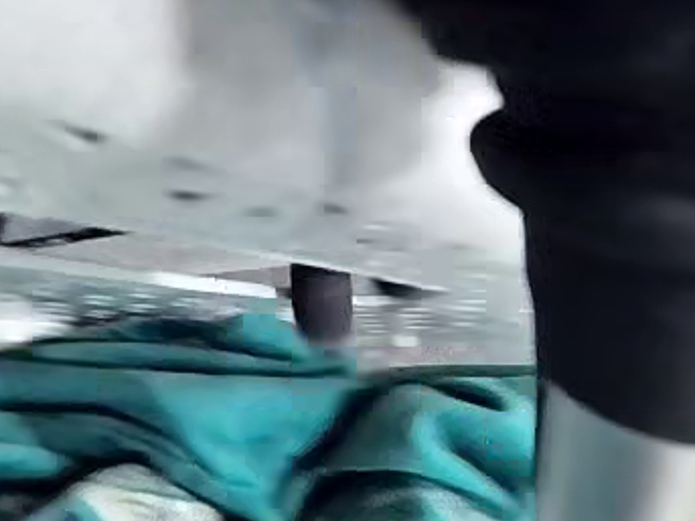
[request] Between point (106, 130) and point (462, 246), which is further from where the shot was taken?
[reply] point (462, 246)
[request] Need depth of point (102, 29) from the camera.
[reply] about 6.4 centimeters
[request] How far is point (252, 104) from point (349, 23)?
[reply] about 1.6 centimeters
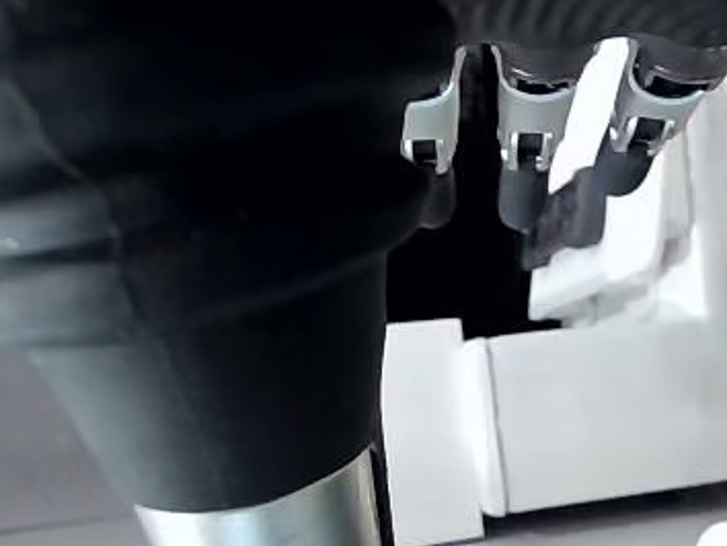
[request] Between point (561, 230) and point (625, 115), which is further from where the shot was taken?
[reply] point (561, 230)
[request] Need depth of point (456, 335) from the camera.
[reply] about 59.5 centimeters
[request] How far is point (561, 230) from point (163, 434)?
[reply] about 76.8 centimeters
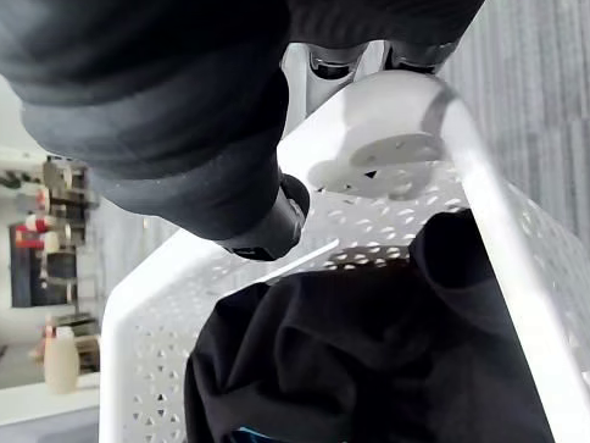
[request] Between point (301, 140) and point (154, 259), which is further from where the shot was taken?
[reply] point (154, 259)
[request] Need depth of point (462, 205) from the camera.
[reply] about 15.7 centimeters
[request] How far is point (462, 205) from point (160, 260)?
[reply] about 15.6 centimeters
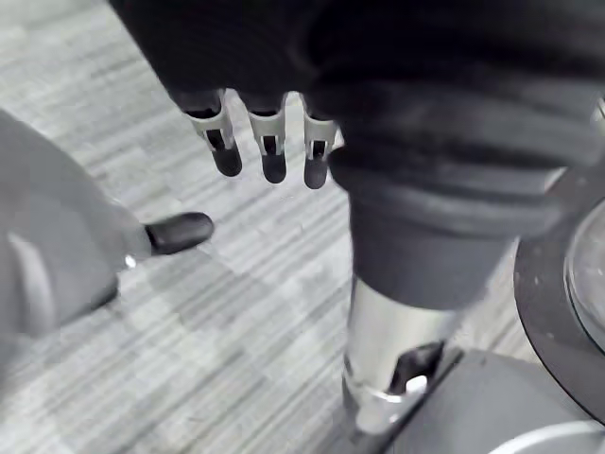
[request] Need depth of point (444, 305) from the camera.
[reply] about 6.1 centimeters
[request] How far is point (222, 202) from point (302, 375)?
[reply] about 37.6 centimeters
